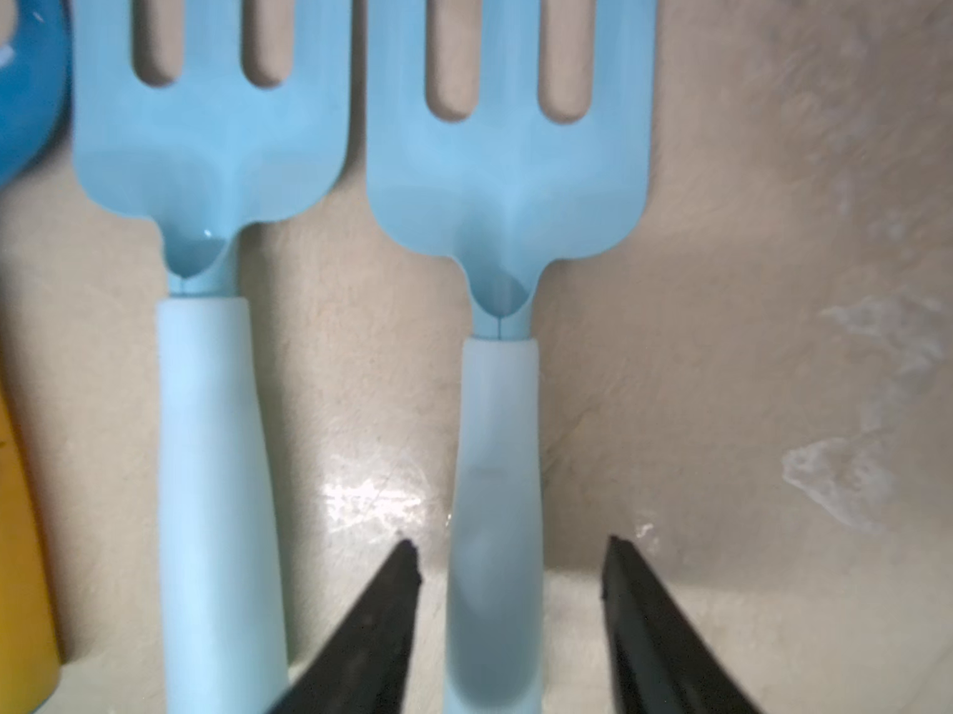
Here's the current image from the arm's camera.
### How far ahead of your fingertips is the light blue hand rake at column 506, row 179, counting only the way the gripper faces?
The light blue hand rake at column 506, row 179 is 1.7 inches ahead.

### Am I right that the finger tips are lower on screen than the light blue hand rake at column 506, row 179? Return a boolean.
True.

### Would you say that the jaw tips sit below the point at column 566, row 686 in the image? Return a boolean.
False.

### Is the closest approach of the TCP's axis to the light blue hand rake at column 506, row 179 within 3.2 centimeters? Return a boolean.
false

